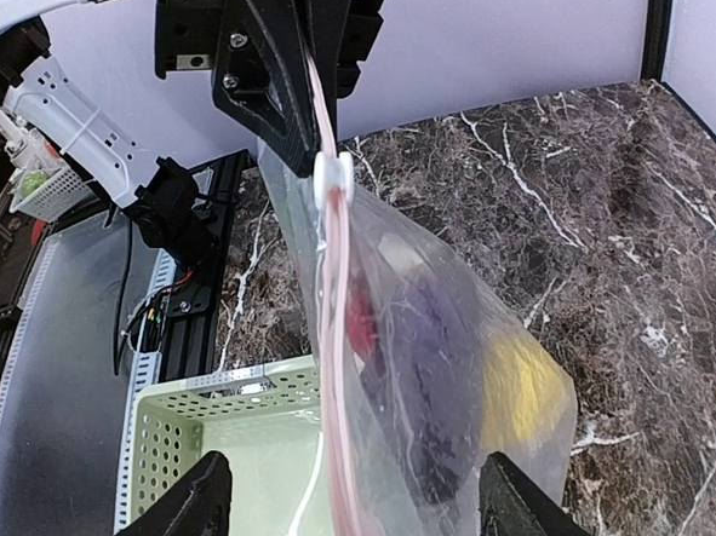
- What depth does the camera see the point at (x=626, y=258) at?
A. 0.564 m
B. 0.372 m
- B
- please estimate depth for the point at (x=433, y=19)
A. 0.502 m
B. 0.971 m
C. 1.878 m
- A
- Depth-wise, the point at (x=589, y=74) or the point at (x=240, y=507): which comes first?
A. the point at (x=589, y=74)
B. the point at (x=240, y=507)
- B
